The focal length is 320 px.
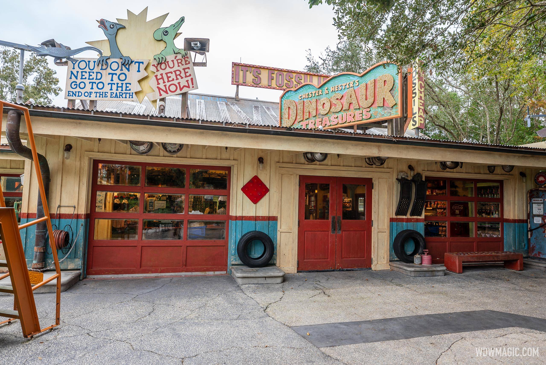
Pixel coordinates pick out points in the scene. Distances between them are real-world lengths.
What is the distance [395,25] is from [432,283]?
5.07 metres

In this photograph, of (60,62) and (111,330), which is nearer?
(111,330)

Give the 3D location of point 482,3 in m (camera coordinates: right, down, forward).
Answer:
(4.10, -3.51, 6.20)

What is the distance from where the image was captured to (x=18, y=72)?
23.1m

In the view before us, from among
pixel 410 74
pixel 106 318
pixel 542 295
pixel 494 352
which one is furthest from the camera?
pixel 410 74

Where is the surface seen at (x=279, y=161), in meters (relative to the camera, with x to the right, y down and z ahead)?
(0.15, -0.45, 6.70)

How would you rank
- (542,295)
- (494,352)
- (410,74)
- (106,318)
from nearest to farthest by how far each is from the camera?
(494,352) → (106,318) → (542,295) → (410,74)

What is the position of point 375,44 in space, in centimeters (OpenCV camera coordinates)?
(210, -284, 650)

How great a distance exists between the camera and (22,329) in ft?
10.5

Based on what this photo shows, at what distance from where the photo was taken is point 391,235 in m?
7.32

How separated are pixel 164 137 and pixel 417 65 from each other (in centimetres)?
542

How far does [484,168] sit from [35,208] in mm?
9938

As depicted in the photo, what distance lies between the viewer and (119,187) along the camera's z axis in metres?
6.11

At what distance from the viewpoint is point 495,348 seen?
10.9ft

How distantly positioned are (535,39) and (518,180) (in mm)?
3631

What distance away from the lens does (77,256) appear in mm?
5727

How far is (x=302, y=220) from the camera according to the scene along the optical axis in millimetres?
6805

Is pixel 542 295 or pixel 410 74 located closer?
pixel 542 295

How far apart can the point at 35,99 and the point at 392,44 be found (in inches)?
1029

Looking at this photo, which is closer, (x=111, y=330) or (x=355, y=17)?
(x=111, y=330)

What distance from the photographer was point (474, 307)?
4.77m

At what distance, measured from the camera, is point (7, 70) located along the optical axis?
22.4 metres

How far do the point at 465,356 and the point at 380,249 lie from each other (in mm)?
4126
